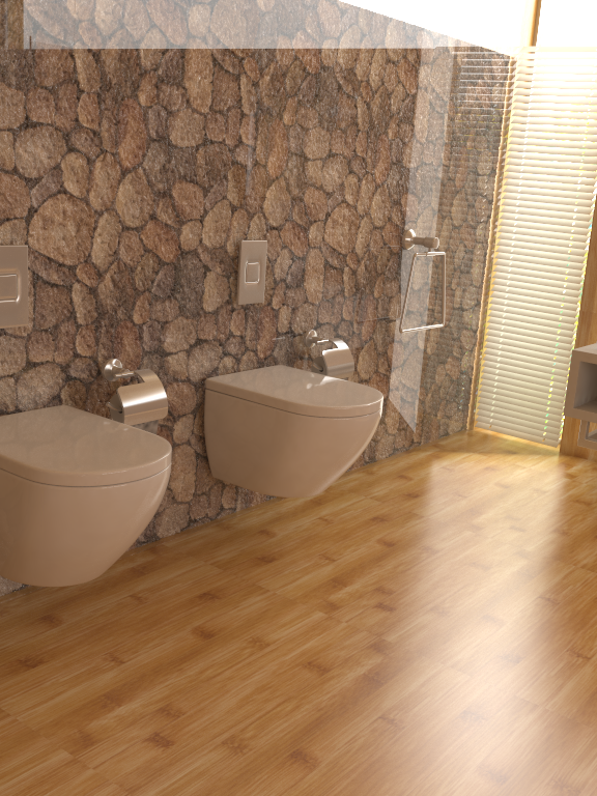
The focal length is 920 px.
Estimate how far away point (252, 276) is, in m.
2.92
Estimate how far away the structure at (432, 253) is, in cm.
363.6
